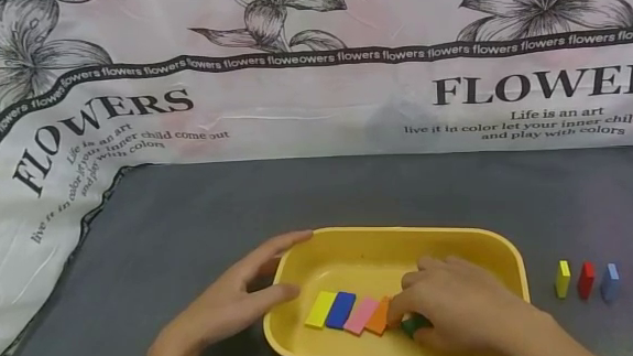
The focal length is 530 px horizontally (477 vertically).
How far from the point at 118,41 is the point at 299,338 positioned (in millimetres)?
441

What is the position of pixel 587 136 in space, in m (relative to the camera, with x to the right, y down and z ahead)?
(0.358, -0.059, 0.670)

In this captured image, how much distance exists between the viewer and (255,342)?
0.570 meters

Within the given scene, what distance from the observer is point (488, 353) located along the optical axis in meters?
0.434

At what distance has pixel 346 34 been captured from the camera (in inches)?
24.18

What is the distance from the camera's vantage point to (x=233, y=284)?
539 millimetres

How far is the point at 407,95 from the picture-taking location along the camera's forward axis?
65.5cm

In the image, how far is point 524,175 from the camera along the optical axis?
0.690 m

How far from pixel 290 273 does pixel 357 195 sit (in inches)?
7.09

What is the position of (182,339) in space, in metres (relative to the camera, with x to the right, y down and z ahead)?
(-0.116, 0.155, 0.490)

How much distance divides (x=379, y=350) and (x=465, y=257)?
0.431 feet

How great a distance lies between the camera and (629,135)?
66.0 cm

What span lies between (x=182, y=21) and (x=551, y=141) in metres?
0.497

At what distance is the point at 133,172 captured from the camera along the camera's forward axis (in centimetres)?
82.8

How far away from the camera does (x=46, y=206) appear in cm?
64.8

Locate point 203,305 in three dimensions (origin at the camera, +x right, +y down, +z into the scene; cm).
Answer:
(-10.3, 13.0, 51.6)

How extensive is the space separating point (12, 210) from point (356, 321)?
1.239 ft
